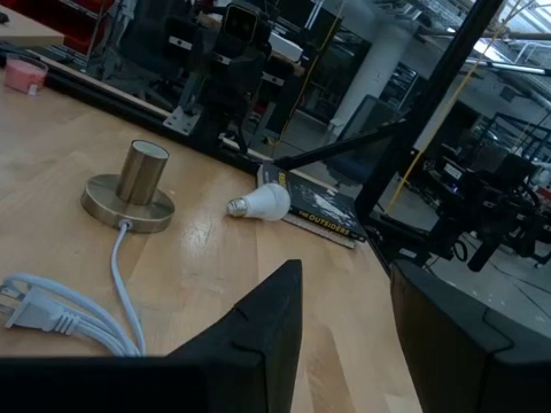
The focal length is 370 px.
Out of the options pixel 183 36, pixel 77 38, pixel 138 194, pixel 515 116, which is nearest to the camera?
pixel 138 194

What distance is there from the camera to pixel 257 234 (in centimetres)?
50.9

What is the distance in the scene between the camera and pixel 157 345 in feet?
0.90

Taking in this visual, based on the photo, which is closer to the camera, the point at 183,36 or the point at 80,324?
the point at 80,324

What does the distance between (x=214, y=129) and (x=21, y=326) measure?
512 millimetres

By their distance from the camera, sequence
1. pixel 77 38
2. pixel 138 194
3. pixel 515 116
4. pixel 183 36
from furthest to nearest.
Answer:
pixel 515 116
pixel 77 38
pixel 183 36
pixel 138 194

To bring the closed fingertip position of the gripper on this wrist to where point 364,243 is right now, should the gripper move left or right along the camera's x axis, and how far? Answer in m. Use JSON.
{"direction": "right", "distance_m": 0.139}

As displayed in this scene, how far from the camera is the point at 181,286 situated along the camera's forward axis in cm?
34.3

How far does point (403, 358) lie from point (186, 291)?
241 mm

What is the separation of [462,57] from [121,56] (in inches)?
113.43

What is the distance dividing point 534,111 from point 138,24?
13.459 ft

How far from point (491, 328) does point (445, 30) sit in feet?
15.58

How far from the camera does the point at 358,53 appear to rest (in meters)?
4.00

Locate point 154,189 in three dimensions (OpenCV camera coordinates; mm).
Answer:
(-127, -18, 409)

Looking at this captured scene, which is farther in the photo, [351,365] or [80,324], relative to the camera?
[351,365]

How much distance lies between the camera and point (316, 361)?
32.5cm

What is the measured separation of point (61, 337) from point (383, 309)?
0.36 m

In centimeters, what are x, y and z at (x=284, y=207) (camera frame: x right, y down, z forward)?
(1.4, 0.1, 56.9)

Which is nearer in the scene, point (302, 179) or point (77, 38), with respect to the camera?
point (302, 179)

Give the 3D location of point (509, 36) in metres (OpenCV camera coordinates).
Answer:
(2.706, -1.981, 4.040)

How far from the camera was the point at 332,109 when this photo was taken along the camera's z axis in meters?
4.20

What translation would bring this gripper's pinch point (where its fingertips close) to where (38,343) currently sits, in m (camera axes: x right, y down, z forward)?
(-0.164, 0.064, 0.131)

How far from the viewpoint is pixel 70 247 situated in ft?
1.07

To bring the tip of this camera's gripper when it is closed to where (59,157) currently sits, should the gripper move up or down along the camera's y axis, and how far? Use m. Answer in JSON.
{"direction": "up", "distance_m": 0.077}

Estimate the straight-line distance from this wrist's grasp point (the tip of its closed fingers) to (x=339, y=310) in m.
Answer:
0.33

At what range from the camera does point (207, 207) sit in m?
0.52

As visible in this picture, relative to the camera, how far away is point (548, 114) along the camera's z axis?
12.789 ft
